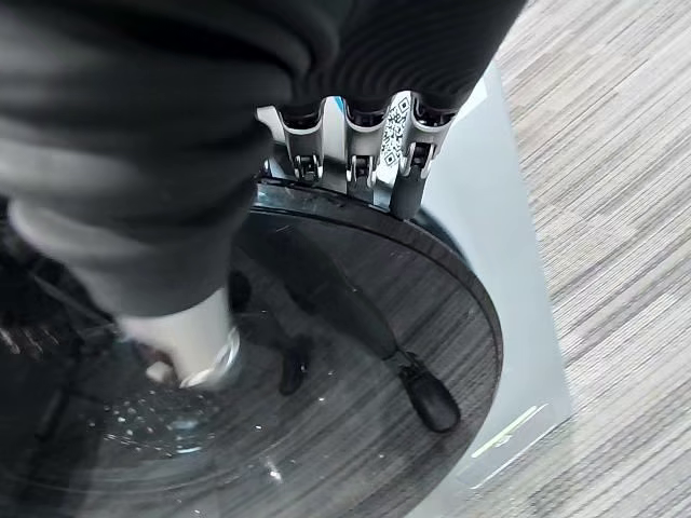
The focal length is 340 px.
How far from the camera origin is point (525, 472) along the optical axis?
421 mm

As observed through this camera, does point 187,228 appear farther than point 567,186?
No

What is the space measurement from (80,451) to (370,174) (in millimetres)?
225

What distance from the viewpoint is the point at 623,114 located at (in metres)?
0.59

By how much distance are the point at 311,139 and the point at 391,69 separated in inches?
2.33

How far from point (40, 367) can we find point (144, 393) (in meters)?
0.05

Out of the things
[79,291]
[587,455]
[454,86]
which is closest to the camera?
[454,86]

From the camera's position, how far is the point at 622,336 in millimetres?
452

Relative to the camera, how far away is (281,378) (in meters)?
0.21

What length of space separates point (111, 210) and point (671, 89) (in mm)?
886

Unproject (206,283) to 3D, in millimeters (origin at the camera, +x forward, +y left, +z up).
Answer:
(90, 32, -2)

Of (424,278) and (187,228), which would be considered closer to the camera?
(187,228)

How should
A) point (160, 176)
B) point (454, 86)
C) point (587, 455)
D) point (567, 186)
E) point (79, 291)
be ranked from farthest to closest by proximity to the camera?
point (567, 186) → point (587, 455) → point (79, 291) → point (454, 86) → point (160, 176)

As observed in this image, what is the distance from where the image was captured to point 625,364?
0.44 metres

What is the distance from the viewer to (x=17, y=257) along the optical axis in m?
0.12

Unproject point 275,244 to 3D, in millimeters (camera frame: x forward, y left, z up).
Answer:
(151, 23, 13)

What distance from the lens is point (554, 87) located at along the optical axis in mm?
660

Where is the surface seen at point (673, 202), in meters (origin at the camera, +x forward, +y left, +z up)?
(0.507, -0.520, 0.109)

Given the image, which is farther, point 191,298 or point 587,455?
point 587,455

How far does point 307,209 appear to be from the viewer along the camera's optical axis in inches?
5.58

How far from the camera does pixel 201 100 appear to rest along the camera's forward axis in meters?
0.05

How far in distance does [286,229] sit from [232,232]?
7.2 cm

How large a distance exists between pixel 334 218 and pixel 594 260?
532 millimetres
